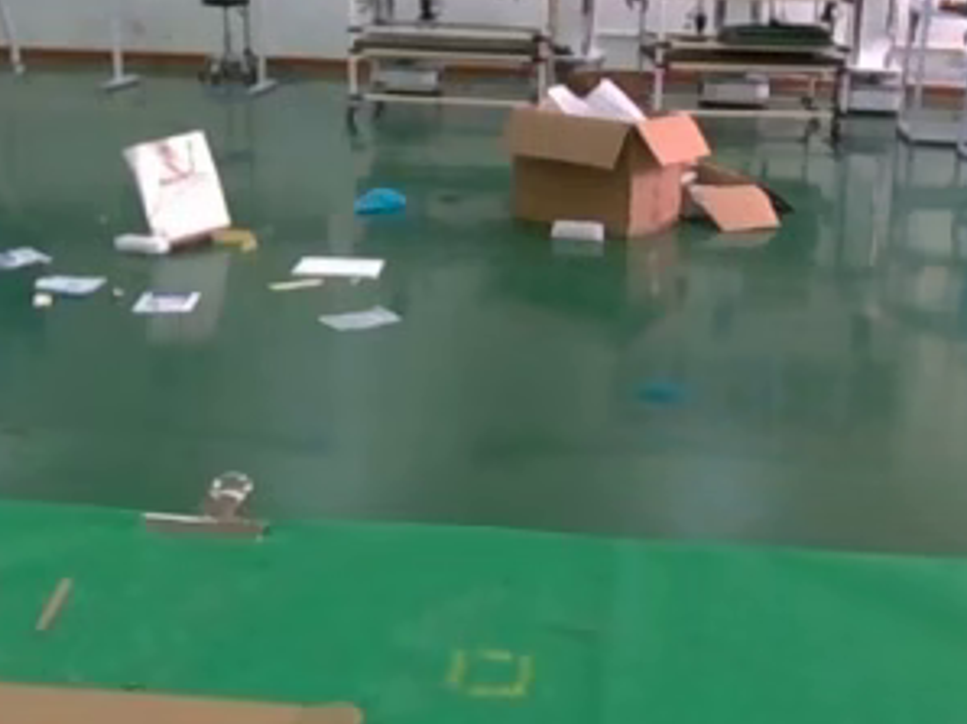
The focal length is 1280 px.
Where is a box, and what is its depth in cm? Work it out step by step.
Pixel: (582, 163)
Opposite edges: (514, 165), (682, 177)
Apparent span = √((682 − 514)² + (177 − 165)²) = 168 px
Physical span ≈ 58.6 cm
Distance = focal length × physical span ÷ apparent span = 1280 × 58.6 ÷ 168 = 446.5 cm
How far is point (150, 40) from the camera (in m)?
6.787
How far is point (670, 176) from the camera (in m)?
4.446
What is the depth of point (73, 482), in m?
2.566
